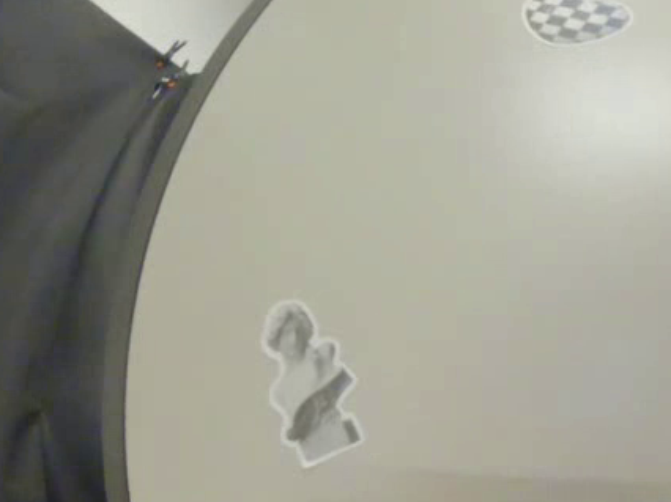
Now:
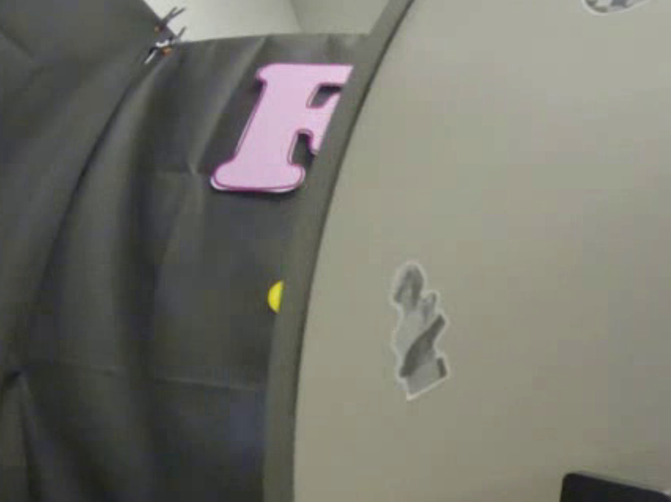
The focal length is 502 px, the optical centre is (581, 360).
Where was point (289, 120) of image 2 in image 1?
hidden
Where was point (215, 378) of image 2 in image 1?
hidden
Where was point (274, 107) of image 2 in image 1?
hidden
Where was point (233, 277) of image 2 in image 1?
hidden
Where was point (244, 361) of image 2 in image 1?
hidden
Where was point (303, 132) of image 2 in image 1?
hidden
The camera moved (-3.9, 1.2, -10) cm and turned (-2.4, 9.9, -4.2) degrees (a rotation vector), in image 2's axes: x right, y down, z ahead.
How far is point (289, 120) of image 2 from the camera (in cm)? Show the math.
Match in image 1: hidden, so can't triangulate
Depth ≈ 42.8 cm
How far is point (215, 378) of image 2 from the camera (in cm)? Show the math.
Match in image 1: hidden, so can't triangulate
Depth ≈ 40.9 cm
